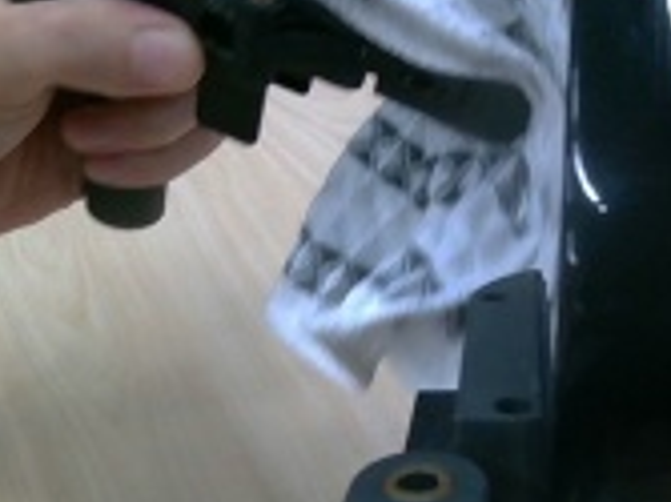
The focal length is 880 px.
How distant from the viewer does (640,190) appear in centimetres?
6.7

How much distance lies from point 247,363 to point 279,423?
4.1cm

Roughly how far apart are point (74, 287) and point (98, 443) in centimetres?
11.5

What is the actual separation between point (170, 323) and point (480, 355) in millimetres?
332

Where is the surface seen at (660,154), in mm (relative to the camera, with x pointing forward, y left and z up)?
(66, -26, 8)

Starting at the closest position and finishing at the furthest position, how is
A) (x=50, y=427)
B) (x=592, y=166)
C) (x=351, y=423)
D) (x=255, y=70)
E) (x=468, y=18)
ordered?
(x=592, y=166)
(x=468, y=18)
(x=255, y=70)
(x=351, y=423)
(x=50, y=427)

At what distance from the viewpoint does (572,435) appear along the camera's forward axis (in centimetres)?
7.1

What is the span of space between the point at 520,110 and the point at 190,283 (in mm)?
254

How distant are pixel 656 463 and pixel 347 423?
0.261 meters

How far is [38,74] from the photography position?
8.89 inches

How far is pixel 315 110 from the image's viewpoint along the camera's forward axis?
21.08 inches

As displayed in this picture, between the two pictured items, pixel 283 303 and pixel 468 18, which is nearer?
pixel 468 18

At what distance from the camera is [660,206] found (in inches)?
2.62

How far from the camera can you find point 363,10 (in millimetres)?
189

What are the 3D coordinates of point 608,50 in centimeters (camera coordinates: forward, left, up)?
(6.8, -2.2, 1.6)

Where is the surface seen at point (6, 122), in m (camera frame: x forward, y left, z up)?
(0.248, 0.082, 0.032)

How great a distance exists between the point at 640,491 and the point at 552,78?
134 mm

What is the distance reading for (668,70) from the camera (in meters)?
0.067

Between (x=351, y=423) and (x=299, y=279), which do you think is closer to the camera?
(x=299, y=279)

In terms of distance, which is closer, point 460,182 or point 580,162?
point 580,162

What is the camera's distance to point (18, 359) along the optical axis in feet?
1.383

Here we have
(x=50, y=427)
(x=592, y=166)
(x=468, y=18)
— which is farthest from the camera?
(x=50, y=427)

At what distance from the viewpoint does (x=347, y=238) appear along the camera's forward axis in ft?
0.736
